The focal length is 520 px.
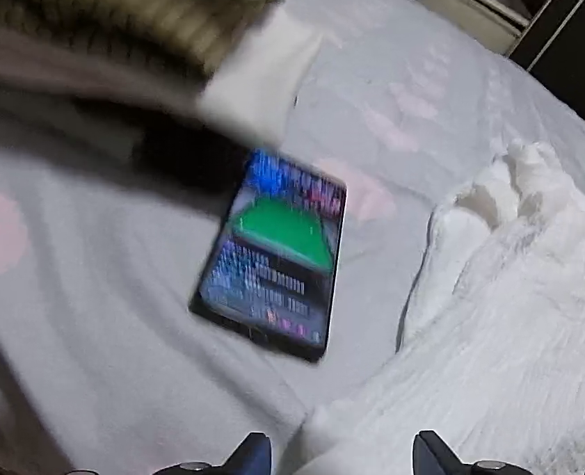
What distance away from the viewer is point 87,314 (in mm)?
223

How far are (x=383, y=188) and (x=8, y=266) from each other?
29.4 centimetres

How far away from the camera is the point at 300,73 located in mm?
327

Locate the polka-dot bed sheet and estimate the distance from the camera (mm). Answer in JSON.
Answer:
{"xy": [79, 343], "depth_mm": 211}

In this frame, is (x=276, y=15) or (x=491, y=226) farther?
(x=491, y=226)

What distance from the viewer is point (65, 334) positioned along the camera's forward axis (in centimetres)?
21.1

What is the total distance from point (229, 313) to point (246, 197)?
92 mm

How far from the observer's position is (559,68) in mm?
2281

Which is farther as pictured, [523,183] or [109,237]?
[523,183]

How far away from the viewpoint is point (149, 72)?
27.0cm

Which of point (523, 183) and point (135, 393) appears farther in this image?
point (523, 183)

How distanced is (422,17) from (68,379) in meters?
1.303

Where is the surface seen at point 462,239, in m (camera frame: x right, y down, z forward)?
(0.133, 0.000, 0.395)

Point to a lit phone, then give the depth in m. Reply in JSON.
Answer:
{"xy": [277, 256], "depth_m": 0.293}

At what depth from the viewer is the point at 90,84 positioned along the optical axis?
277mm

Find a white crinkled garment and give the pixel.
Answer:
(538, 343)

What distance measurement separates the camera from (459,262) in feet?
1.210

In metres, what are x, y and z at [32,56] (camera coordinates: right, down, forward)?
(-0.153, -0.111, 0.265)

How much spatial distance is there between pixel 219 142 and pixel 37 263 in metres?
0.135

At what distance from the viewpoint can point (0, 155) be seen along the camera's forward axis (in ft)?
0.883
